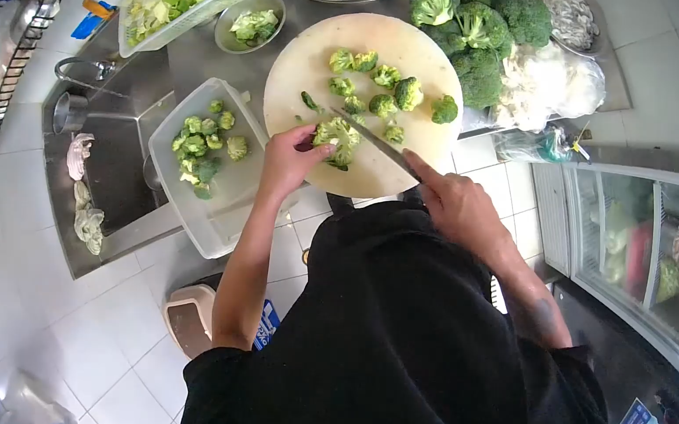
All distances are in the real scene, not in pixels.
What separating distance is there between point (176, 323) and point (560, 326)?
1243mm

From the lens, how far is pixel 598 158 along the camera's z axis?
21.13 inches

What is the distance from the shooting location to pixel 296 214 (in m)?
1.42

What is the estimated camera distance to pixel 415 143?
1.33 meters

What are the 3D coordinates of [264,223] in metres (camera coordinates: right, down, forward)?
(-0.103, 0.015, 0.363)

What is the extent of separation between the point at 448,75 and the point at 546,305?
412 mm

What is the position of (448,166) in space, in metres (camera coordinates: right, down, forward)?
(0.577, -0.248, 1.353)

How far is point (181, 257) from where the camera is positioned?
3.935 ft

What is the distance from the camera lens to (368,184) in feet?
1.55

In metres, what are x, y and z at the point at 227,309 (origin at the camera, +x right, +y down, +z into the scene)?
(-0.160, 0.138, 0.347)

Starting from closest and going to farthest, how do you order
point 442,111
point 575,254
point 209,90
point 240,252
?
point 240,252 < point 442,111 < point 209,90 < point 575,254

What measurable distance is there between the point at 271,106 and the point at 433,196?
1.076ft

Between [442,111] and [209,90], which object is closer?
[442,111]

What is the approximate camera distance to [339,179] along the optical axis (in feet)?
1.56

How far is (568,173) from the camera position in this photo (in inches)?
37.58

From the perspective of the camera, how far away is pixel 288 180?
37.0 cm

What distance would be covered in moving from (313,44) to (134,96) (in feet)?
3.35

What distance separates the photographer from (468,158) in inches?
51.37

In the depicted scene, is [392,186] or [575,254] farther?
[575,254]

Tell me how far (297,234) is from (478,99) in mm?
1112

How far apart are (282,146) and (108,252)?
2.787ft

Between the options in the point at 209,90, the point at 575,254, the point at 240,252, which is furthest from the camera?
the point at 575,254
